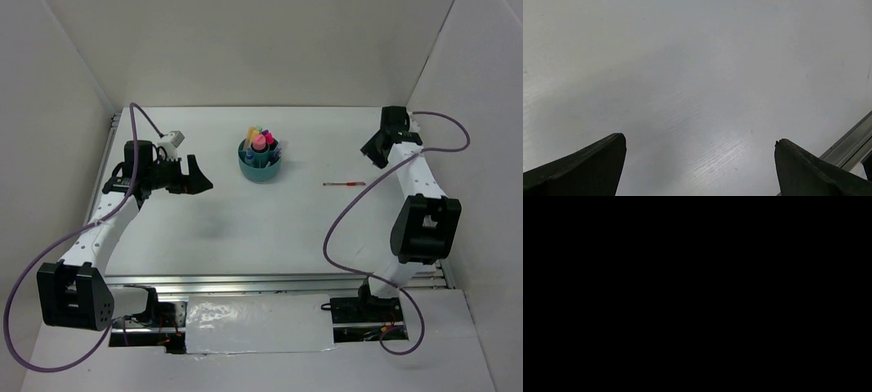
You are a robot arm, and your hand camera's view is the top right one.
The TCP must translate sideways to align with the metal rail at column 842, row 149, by 24.9 cm right.
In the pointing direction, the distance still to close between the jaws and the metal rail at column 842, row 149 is 18.8 cm.
